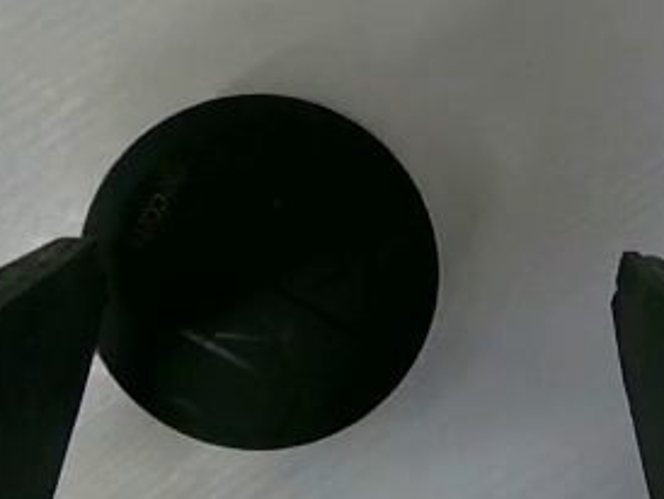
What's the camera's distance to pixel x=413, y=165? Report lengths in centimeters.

18.8

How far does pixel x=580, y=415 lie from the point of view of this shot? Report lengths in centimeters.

19.5

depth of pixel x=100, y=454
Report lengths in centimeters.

20.0

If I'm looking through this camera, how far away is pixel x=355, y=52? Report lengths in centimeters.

18.5

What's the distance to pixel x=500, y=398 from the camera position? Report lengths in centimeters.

19.5

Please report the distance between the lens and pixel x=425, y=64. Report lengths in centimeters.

18.4

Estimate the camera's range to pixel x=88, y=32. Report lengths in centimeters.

18.6

